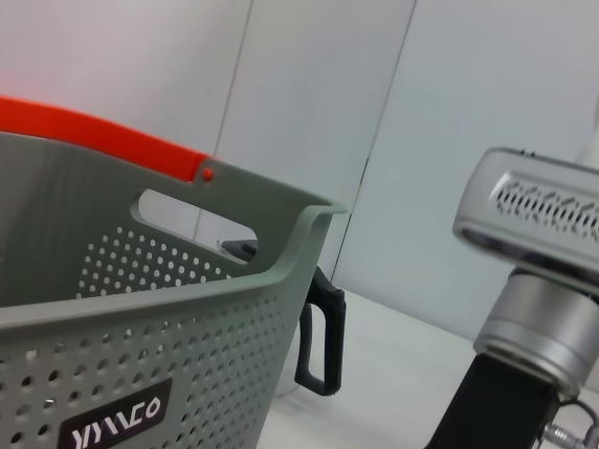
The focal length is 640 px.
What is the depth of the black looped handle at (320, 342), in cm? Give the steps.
Physical size ≈ 9.8 cm
Opposite edges: (316, 393), (326, 278)
Apparent size = √((326 − 316)² + (393 − 278)²) = 115 px
Distance = focal length × physical size / apparent size = 640 × 9.8 / 115 = 54.5 cm
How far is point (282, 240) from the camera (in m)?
0.417
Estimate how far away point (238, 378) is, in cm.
33.5
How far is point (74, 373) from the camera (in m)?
0.223
